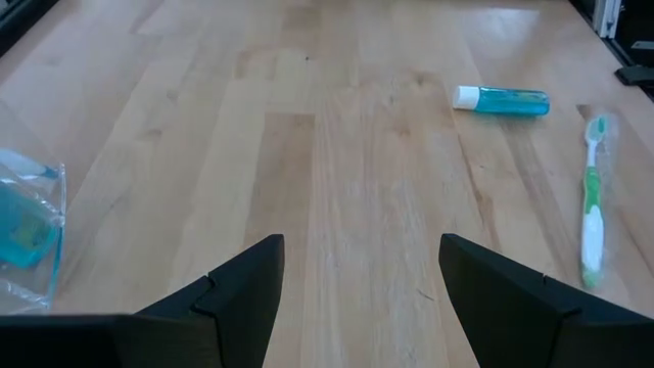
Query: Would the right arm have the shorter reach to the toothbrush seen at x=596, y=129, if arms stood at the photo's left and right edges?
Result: yes
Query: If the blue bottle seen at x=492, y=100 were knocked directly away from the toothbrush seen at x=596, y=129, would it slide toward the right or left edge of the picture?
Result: left
